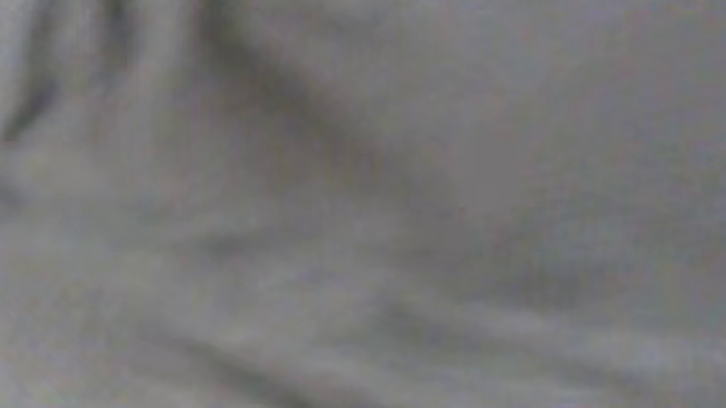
The distance from the camera to the point at <427, 134> is 15.4 centimeters.
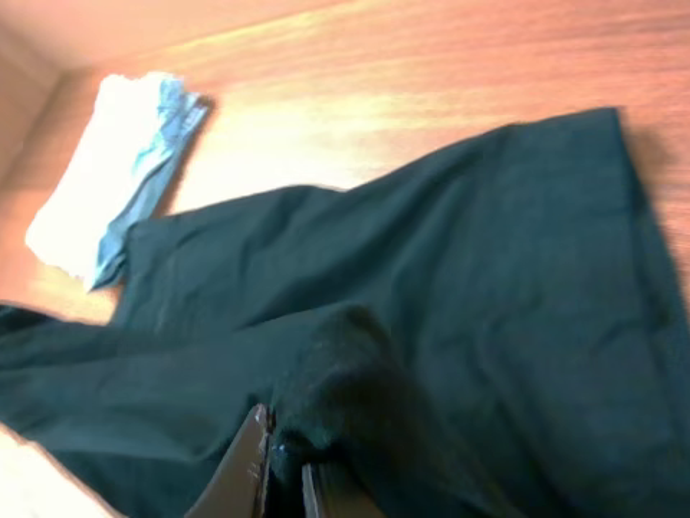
The distance from the camera to the point at <591, 325> is 28.8 centimeters.
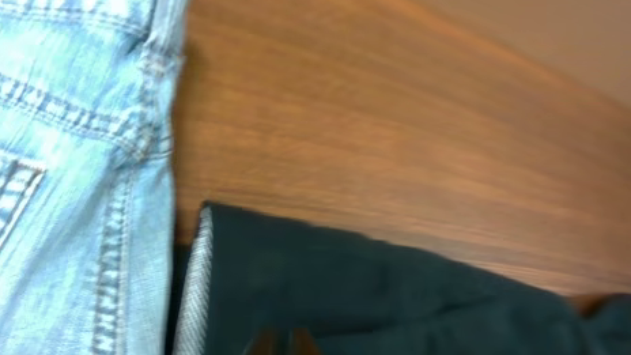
The distance from the camera to the point at <46, 201> is 15.6 centimeters.
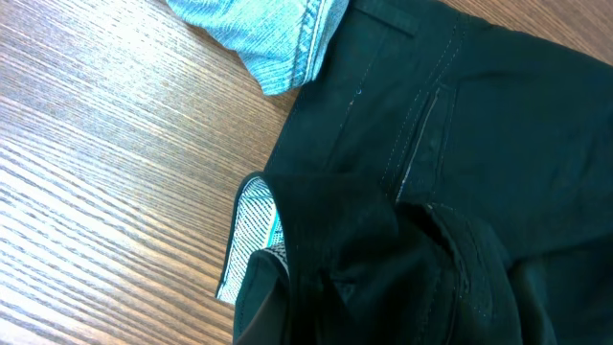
The distance from the camera to the point at <230, 330> is 21.6 centimeters.
